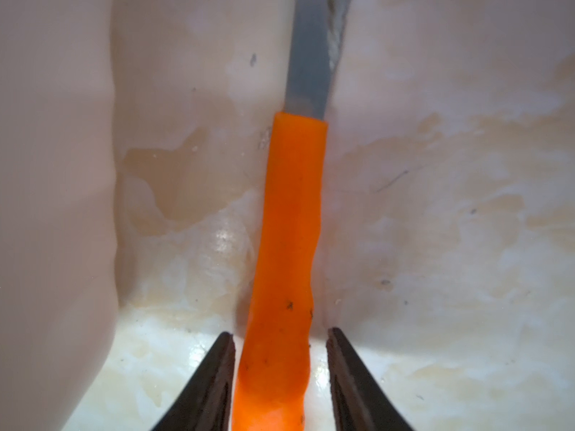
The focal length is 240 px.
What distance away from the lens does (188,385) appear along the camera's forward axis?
69 mm

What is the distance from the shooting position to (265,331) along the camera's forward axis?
8.4 centimetres

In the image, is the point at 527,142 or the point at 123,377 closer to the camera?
the point at 527,142

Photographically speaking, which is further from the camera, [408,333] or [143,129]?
[408,333]

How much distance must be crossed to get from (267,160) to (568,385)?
15.1 cm

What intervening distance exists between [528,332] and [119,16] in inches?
6.95

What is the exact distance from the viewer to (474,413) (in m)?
0.114

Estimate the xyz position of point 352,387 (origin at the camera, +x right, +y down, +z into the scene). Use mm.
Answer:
(19, 47, 72)

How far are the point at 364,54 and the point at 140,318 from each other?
0.417 ft

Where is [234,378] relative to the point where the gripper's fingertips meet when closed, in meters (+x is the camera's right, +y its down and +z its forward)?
(-0.019, 0.013, 0.001)

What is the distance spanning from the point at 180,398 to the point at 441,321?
9.6cm

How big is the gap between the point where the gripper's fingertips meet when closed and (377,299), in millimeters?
41

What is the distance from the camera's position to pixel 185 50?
0.232ft

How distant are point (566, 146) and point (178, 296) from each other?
0.143 m

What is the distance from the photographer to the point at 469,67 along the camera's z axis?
71mm

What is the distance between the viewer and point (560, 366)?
103 mm

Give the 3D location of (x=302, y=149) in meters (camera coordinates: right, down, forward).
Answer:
(0.004, -0.019, 0.073)

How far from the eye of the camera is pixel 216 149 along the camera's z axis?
80mm

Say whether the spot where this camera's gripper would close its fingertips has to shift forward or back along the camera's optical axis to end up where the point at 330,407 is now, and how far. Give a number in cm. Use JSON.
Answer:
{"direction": "forward", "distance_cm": 2.1}

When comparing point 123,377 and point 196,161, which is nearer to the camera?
point 196,161

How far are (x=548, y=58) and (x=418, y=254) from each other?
0.064 metres

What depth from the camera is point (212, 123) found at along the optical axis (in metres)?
0.077

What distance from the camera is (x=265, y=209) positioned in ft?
0.265

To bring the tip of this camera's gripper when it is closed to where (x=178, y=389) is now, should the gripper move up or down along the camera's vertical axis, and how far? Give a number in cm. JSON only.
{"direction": "down", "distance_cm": 3.1}

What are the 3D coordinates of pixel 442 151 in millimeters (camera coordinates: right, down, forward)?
(50, -19, 78)
